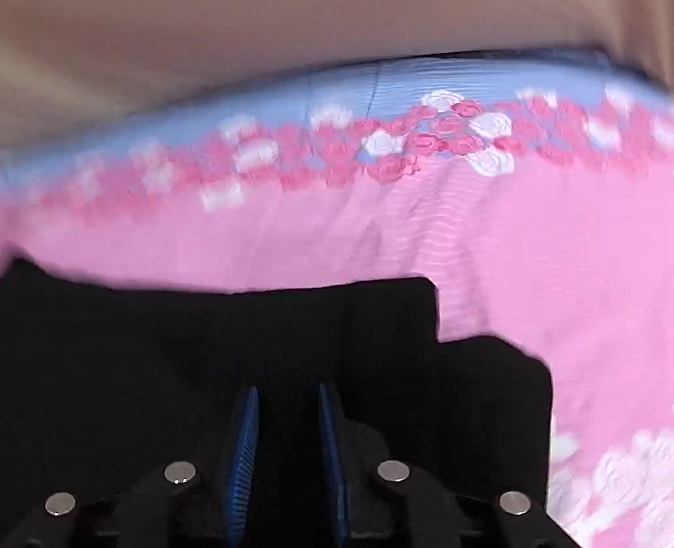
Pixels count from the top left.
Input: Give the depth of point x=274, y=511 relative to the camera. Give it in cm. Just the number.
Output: 11.2
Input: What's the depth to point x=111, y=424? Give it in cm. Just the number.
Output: 14.2
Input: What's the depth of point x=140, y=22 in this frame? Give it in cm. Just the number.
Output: 28.2
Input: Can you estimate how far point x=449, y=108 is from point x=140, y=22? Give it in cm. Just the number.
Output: 28.1
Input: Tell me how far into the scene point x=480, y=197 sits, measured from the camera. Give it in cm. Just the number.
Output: 21.9
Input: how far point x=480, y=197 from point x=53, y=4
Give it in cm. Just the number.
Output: 40.2
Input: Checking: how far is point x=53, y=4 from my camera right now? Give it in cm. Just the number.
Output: 24.2
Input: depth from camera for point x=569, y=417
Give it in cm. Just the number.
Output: 12.4
